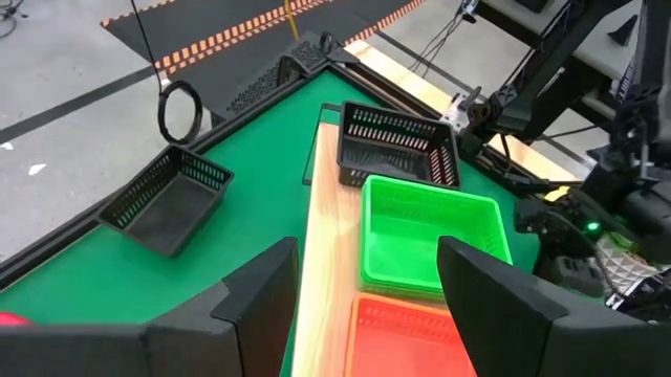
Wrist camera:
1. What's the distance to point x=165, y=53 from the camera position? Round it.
It's roughly 184cm from the lens.
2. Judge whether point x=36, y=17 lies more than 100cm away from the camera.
Yes
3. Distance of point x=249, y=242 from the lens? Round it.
Depth: 52cm.
